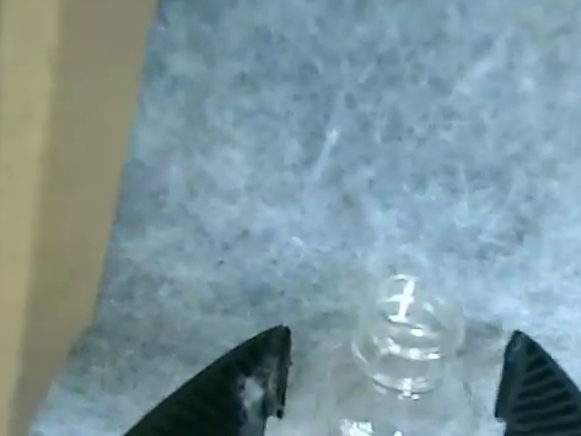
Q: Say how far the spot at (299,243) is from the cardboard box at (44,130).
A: Approximately 6.1 cm.
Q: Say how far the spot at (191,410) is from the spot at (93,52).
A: Approximately 5.8 cm.
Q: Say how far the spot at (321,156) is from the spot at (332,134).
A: Approximately 0.5 cm.
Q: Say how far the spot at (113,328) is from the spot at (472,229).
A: Approximately 8.7 cm.
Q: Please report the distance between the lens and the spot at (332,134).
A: I'd estimate 10.4 cm.
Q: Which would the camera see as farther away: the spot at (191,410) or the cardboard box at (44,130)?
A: That would be the spot at (191,410).
